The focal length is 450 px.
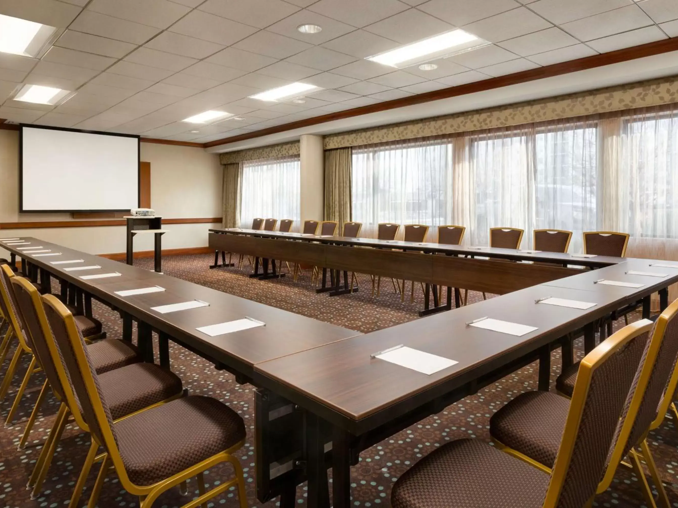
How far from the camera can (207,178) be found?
38.7 ft

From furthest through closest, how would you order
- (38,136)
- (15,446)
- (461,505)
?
(38,136) > (15,446) > (461,505)

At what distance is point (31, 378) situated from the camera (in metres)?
3.08

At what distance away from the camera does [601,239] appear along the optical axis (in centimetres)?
460

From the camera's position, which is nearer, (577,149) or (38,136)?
(577,149)

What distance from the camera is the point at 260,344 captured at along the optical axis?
1574 millimetres

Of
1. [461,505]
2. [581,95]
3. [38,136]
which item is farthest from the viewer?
[38,136]

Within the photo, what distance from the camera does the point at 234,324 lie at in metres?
1.83

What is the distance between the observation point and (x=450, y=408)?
8.75 feet

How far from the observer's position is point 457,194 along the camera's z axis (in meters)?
6.96

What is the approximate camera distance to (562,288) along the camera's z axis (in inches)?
102

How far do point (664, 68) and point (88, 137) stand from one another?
9.47m

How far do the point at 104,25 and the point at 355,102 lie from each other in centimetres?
380

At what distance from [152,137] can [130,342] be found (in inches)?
345

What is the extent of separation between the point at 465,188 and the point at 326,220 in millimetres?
3180

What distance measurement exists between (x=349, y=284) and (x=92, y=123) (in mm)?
5691

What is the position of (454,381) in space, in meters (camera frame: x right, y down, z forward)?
(0.32, 0.35, 1.25)

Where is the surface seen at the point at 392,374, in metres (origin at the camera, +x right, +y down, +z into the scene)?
(0.15, 0.33, 1.25)

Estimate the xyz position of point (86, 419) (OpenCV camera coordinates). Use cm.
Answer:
(-77, 51, 138)

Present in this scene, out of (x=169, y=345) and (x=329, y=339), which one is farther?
(x=169, y=345)

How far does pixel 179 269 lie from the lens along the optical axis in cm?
843

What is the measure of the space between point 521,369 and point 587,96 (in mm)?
3779

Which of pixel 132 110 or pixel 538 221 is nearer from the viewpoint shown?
pixel 538 221
